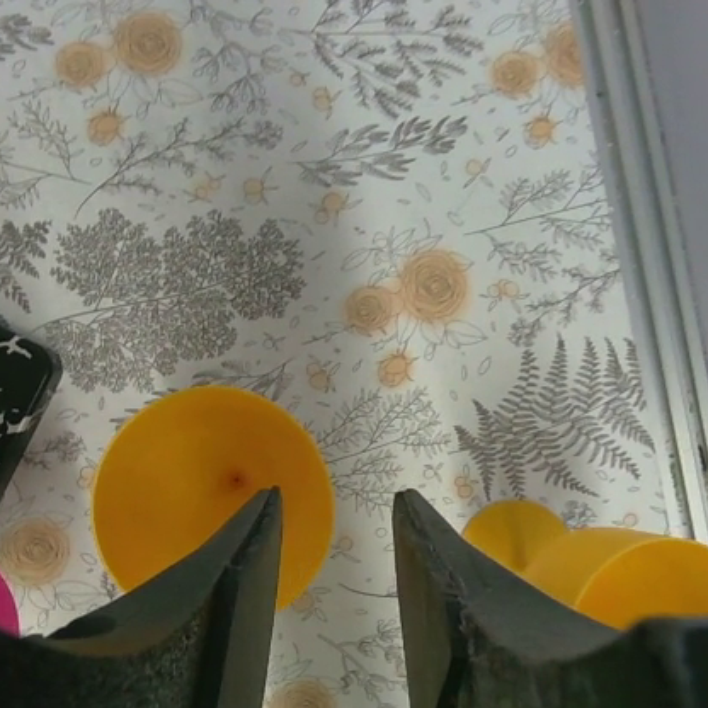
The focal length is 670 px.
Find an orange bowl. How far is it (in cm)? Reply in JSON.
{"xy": [205, 446], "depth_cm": 23.1}
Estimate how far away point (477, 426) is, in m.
0.403
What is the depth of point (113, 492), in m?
0.225
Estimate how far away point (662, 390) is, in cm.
42.6
